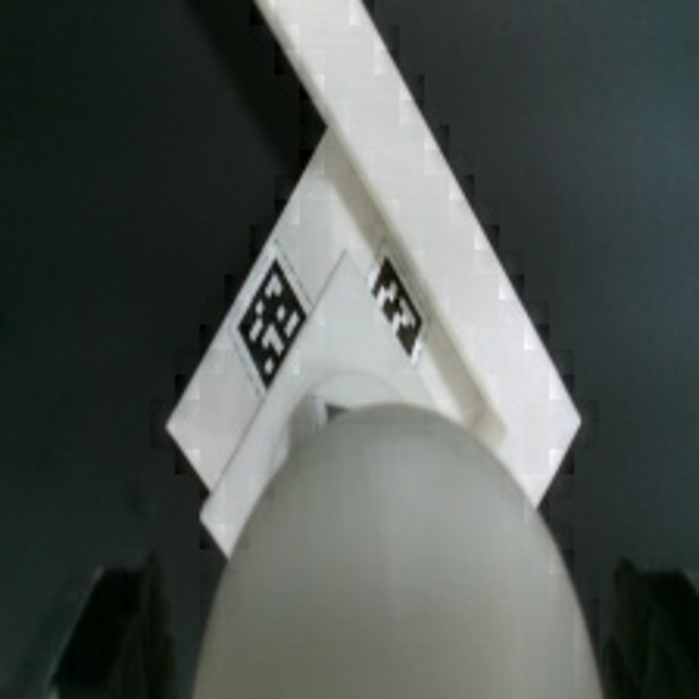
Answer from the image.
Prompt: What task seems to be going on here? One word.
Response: Assembly

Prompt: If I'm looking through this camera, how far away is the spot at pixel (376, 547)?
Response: about 0.069 metres

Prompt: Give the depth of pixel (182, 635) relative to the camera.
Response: about 0.198 metres

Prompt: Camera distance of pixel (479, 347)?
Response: about 0.173 metres

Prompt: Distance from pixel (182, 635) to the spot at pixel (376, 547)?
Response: about 0.156 metres

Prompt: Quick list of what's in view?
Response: White angular parts, black-and-white square markers, rounded pale object, dark surface, dark gripper fingers

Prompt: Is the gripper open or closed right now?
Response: Looks open

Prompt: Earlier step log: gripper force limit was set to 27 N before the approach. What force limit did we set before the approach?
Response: The gripper force limit was set to 27 N.

